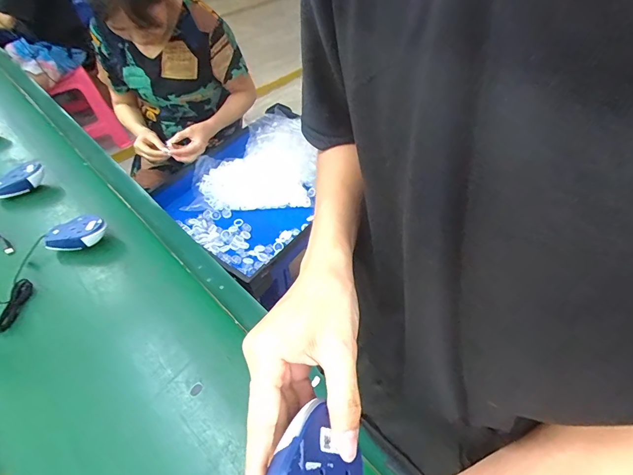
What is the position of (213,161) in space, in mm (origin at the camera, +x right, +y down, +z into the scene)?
(-320, -234, 1126)

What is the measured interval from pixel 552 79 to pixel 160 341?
0.63 m

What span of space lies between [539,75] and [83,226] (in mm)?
787

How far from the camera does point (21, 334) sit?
61.7cm

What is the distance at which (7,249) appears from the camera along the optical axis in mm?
728

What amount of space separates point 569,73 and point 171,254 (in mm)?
712

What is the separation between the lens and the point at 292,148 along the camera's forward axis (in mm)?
1108

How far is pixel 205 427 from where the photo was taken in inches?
20.42

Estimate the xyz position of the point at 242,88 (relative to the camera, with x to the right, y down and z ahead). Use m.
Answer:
(-0.228, -0.454, 1.114)

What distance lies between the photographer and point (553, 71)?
0.495 ft

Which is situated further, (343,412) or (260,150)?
(260,150)

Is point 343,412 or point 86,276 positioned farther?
point 86,276

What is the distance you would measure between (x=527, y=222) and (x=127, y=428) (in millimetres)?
587

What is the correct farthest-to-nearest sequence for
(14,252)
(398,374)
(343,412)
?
1. (14,252)
2. (398,374)
3. (343,412)

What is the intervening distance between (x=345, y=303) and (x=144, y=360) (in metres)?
0.47

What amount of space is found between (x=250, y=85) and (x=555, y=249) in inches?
44.18

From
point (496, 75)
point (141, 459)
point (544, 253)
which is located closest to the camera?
point (496, 75)

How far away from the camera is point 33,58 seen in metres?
1.57

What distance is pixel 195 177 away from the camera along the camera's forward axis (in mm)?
1100

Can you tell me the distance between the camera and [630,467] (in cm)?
24.5

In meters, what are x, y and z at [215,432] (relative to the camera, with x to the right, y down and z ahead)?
(-0.142, 0.275, 0.513)

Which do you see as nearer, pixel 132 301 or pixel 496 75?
pixel 496 75

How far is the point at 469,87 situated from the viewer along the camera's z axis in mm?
175
